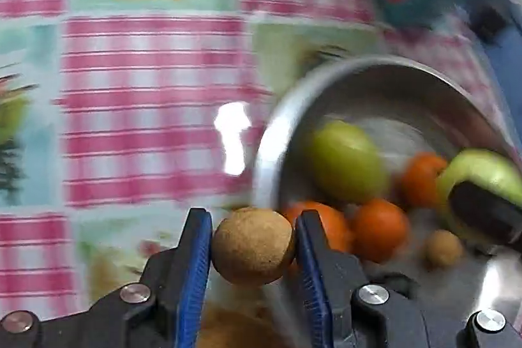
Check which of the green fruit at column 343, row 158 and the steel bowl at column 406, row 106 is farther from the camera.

steel bowl

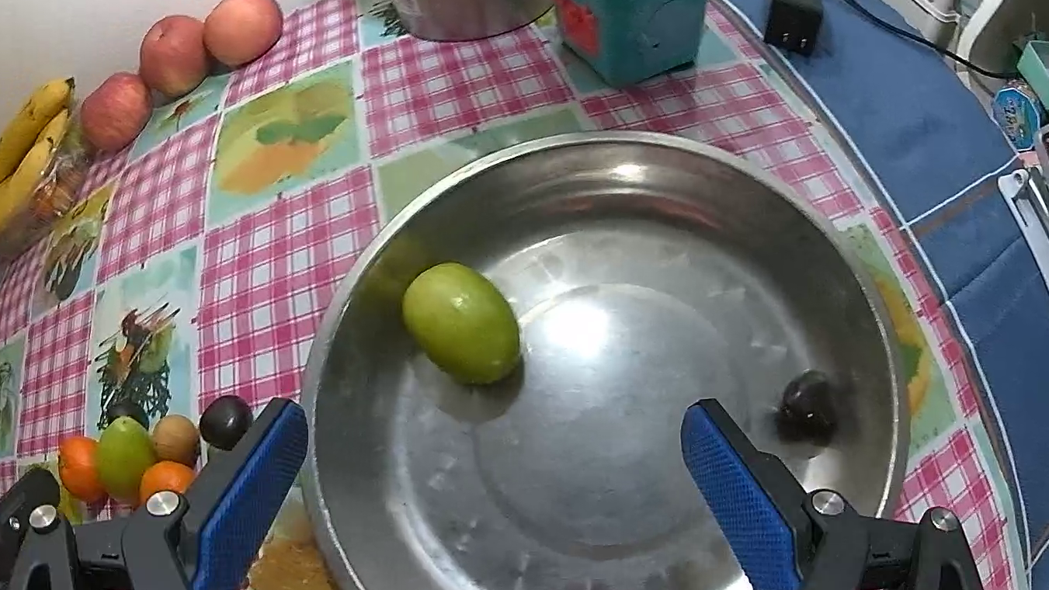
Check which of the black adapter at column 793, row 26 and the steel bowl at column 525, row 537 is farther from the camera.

black adapter

